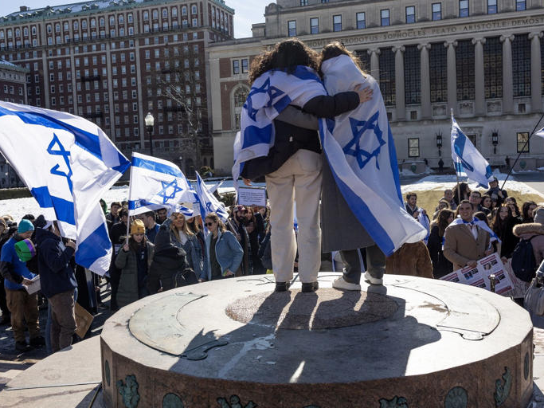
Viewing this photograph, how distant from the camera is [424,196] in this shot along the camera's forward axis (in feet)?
75.2

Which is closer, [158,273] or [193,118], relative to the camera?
[158,273]

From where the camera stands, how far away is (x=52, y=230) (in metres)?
6.82

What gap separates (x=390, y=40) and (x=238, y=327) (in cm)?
6370

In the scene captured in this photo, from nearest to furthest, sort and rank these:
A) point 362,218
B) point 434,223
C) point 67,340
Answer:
point 362,218
point 67,340
point 434,223

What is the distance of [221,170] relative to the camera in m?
69.7

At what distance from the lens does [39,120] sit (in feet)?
20.1

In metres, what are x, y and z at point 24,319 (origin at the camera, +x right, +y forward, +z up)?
(-4.09, 9.72, -1.91)

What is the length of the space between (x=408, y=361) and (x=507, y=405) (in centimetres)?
67

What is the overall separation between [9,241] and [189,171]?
68332 mm

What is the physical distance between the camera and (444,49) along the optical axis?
63.5m

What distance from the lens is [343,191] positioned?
4.57 meters

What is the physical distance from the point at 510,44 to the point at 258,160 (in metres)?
64.4

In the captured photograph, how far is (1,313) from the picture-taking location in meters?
11.4

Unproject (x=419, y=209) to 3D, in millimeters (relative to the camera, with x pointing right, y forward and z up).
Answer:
(3015, 12145, -106)

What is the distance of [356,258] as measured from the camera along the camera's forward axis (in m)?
5.01

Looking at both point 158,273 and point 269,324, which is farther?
point 158,273

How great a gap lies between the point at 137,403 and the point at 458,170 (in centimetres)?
1188

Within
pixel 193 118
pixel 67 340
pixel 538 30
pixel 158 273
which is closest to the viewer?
pixel 67 340

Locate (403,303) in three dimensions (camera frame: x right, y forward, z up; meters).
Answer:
(1.00, 4.53, -0.76)

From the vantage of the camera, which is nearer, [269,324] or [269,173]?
[269,324]

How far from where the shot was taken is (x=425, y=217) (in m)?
12.1

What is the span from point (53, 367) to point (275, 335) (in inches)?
76.7
